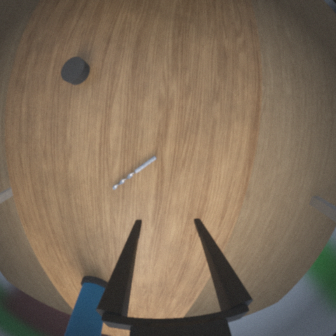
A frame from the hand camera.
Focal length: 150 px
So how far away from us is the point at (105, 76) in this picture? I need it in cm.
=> 17.6 centimetres
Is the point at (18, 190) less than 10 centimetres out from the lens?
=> no
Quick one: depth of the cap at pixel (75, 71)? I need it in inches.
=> 5.9 inches
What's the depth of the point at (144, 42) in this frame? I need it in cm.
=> 16.6 centimetres
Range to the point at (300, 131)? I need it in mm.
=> 1068 millimetres
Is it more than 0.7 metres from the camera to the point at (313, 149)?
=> yes
